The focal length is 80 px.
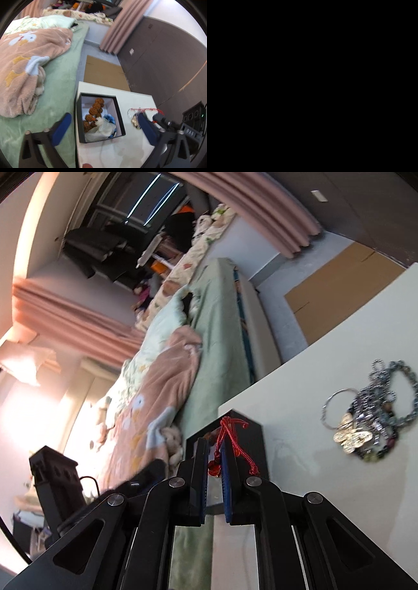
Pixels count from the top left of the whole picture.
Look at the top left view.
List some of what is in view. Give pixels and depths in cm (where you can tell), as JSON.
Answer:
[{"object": "green sheet", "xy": [58, 90], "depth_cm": 22.2}, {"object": "white table", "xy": [129, 148], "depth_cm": 20.4}, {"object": "brown bead bracelet", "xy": [94, 111]}, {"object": "peach blanket", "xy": [25, 58]}, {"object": "clear plastic bag", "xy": [102, 127]}, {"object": "dark panelled wall", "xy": [161, 64], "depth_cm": 70.9}]

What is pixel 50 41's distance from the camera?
259 mm

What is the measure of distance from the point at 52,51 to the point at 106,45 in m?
1.38

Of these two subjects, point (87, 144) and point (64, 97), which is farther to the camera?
point (64, 97)

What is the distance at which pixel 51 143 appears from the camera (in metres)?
0.04

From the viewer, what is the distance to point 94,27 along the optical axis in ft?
3.85

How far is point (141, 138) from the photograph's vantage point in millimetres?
245

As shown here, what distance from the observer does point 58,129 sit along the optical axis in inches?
2.62

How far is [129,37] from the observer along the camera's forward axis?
133.2 cm

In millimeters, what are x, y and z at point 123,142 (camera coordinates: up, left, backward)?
(-170, -62, -212)

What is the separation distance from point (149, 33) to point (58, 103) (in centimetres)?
140.5

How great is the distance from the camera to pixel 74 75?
0.30 metres

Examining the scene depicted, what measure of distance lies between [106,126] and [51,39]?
1.376 ft

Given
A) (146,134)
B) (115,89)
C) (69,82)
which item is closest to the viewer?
(146,134)

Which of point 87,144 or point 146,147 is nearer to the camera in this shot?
point 87,144

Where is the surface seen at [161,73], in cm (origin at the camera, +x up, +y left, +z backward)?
(18.3, -63.7, -71.4)

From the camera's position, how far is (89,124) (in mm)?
158

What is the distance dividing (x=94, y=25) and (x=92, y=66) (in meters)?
0.89
